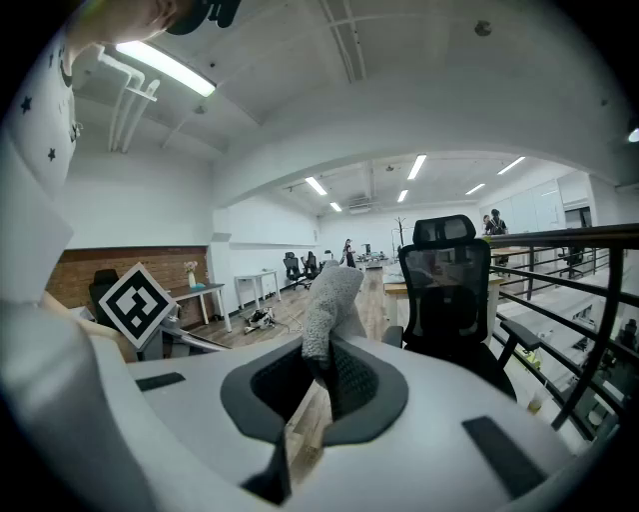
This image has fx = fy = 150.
> Which one is deeper in the image, the point at (312, 271) or the point at (390, 245)? Tell me briefly.
The point at (390, 245) sits farther back.
> What's the depth of the point at (233, 247) in this frame? I need it in centimetres. Tell me briefly.
The depth is 293 cm.
> In this picture, how far from the camera is the point at (321, 365)? I need it in centimetres. Tell me briefly.
Roughly 8 cm from the viewpoint.
> Give me the range from the camera to the point at (331, 174). I need it in centimetres. Tell me briefly.
Somewhere near 393 cm.
> Quick one: depth of the point at (437, 192)? I need it in centimetres. Tell me briefly.
I'd say 448 cm.
> Distance between the point at (218, 165) and the point at (390, 245) please
I need it in centimetres. Tell me briefly.
Around 587 cm, point to point.
> How far is the point at (218, 165) from where the picture was taken? I need it in centimetres. Tell me briefly.
Roughly 229 cm from the viewpoint.
